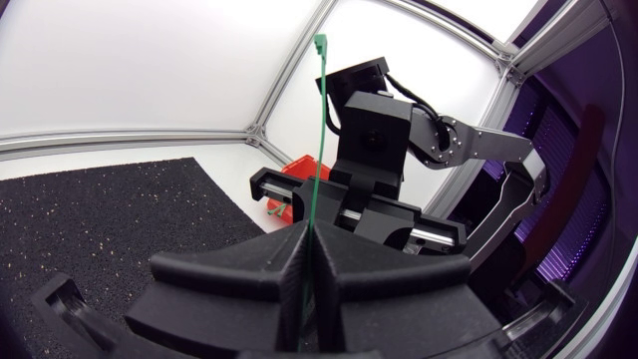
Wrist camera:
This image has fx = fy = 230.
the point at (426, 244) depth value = 129 millimeters
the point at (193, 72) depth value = 536 millimeters
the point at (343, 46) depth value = 744 millimeters
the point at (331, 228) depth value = 86 millimeters
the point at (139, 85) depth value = 414 millimeters
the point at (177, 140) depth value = 581 millimeters
